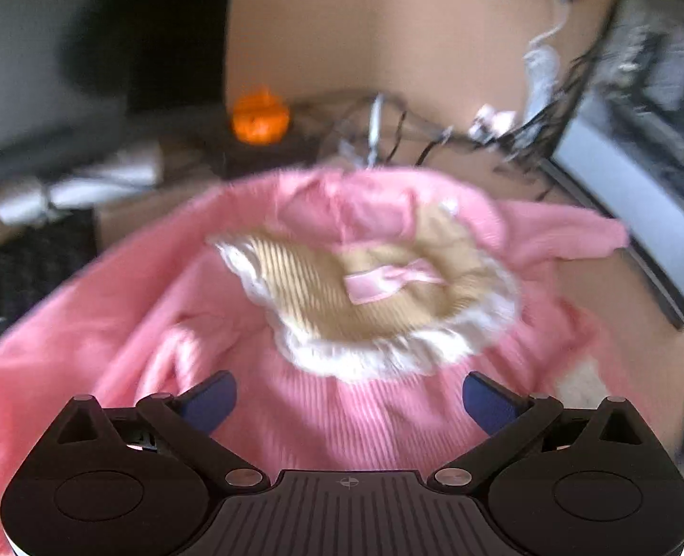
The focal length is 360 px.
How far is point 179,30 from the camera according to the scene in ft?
0.529

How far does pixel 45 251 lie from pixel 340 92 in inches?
13.58

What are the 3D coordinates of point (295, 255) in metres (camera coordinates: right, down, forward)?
(-0.031, -0.015, 0.231)

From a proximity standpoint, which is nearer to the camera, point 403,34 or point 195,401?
point 195,401

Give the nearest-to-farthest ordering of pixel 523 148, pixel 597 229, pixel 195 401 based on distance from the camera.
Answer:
1. pixel 195 401
2. pixel 597 229
3. pixel 523 148

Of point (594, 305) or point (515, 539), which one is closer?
point (515, 539)

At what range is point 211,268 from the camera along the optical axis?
0.657 feet

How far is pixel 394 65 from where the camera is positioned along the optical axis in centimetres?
37.3

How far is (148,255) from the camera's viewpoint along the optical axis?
0.580 feet

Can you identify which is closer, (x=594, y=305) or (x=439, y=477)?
(x=439, y=477)

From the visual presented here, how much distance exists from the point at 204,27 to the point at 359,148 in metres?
0.265

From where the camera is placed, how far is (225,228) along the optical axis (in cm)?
24.0

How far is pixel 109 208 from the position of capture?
0.893 ft

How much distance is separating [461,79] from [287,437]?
481mm

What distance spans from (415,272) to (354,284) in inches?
1.88

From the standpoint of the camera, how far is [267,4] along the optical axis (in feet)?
0.864

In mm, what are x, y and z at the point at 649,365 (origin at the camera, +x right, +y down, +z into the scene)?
(343, 95, 275)

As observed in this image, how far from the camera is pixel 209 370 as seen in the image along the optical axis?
16.7 cm

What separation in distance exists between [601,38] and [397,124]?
357 millimetres

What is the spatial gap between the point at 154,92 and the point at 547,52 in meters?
0.523

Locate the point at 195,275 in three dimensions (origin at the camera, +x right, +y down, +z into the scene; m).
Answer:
(-0.084, -0.002, 0.191)

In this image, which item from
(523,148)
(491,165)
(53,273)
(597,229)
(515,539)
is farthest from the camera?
(523,148)

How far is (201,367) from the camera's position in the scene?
16.5 centimetres
